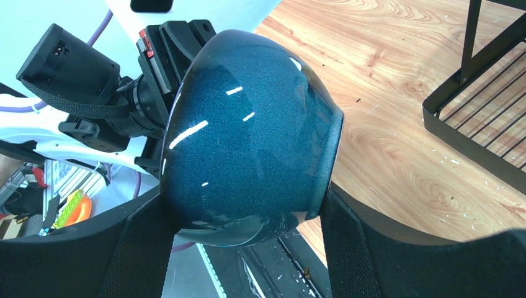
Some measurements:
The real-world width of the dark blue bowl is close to 7.3cm.
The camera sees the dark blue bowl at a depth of 10.5cm.
